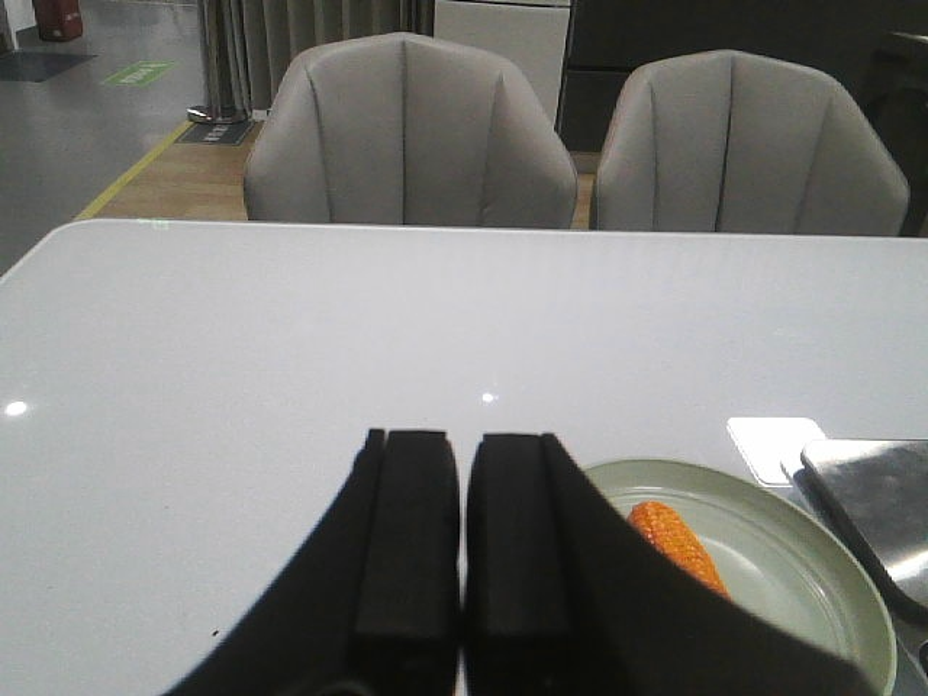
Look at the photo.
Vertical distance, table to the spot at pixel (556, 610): 28 centimeters
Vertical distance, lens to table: 35 centimeters
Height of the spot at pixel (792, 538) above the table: 2 centimeters
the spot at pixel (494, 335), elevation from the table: 0 centimeters
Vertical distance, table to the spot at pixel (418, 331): 0 centimeters
